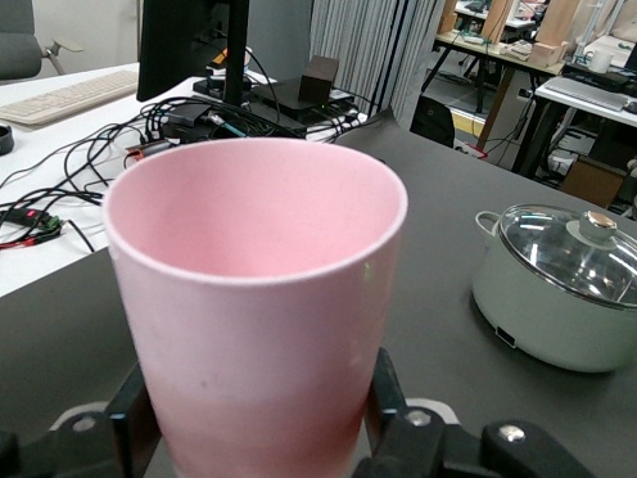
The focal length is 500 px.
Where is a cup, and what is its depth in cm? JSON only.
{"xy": [256, 246], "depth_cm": 15.0}
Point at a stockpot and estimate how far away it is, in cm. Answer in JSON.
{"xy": [569, 289], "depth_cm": 62.0}
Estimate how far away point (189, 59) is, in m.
1.026
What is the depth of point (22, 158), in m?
0.942
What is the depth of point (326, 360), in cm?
9.9
